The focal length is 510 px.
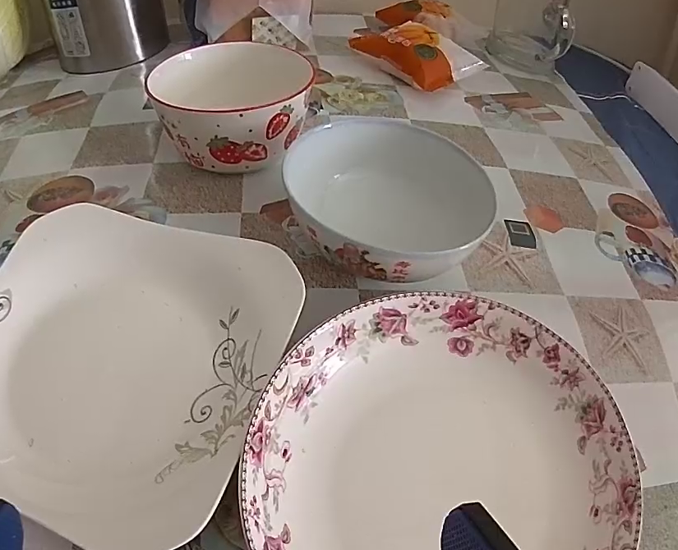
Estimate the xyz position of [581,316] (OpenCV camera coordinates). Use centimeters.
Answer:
(15.2, 2.0, 28.8)

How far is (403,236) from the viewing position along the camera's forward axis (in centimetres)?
28.8

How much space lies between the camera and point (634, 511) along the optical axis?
0.595 ft

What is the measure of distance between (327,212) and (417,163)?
6.6 centimetres

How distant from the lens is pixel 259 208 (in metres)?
0.321

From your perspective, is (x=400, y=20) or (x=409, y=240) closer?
(x=409, y=240)

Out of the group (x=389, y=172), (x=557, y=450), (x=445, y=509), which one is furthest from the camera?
(x=389, y=172)

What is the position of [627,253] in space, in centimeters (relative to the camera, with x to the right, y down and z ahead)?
(21.8, -2.4, 33.6)

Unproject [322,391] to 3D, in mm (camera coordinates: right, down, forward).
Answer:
(-7, 53, 225)

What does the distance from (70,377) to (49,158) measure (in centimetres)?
22.2

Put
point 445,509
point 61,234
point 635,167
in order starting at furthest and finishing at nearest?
point 635,167
point 61,234
point 445,509

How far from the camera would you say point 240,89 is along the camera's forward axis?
1.229ft

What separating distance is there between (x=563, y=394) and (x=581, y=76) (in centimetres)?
47.3

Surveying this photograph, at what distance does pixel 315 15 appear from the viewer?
1.880ft

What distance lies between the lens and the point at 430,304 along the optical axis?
0.245 metres

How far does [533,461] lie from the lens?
21.8 cm

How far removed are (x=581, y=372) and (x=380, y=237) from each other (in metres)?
0.132

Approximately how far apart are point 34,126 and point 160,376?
311mm

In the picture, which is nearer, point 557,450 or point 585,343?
point 557,450

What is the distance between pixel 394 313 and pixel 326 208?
0.258 ft

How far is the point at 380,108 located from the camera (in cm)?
42.1

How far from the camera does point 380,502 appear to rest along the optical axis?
19.8cm

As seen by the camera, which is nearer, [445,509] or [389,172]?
[445,509]
